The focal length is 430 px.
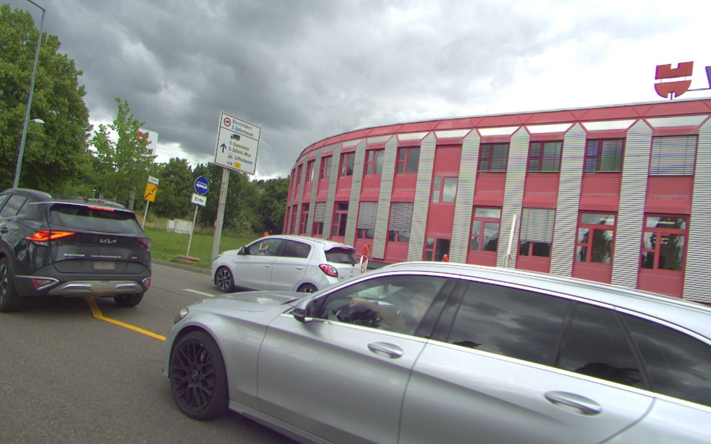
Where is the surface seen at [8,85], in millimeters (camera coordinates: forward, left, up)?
(23205, 19072, 7216)

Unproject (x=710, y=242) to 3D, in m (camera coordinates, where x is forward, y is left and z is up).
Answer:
(15.20, -12.12, -0.69)

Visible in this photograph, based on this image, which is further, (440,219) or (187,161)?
(187,161)

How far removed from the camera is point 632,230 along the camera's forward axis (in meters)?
16.5

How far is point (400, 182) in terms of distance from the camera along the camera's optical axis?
73.3ft

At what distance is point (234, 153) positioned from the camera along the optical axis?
15.0 m

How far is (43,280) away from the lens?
527 centimetres

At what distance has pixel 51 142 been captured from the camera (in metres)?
24.8

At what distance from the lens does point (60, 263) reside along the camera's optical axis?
5344 millimetres

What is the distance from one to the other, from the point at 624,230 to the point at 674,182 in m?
2.25

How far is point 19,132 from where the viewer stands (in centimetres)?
2269

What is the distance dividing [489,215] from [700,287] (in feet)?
28.9

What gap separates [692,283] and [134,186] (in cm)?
2184

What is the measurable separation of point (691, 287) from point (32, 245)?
18709 mm

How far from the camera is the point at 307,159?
29.2 metres

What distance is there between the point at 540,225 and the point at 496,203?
204 cm

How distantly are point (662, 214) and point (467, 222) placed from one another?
7092 millimetres

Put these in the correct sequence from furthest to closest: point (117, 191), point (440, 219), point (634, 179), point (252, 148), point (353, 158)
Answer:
point (353, 158) > point (440, 219) > point (117, 191) > point (634, 179) > point (252, 148)

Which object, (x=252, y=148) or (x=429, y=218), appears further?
(x=429, y=218)

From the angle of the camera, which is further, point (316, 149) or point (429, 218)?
point (316, 149)

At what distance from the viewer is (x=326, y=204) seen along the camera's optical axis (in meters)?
26.2

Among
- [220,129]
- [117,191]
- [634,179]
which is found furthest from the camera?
[117,191]

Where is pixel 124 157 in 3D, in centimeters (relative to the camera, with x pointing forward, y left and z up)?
(1846, 1005, 268)
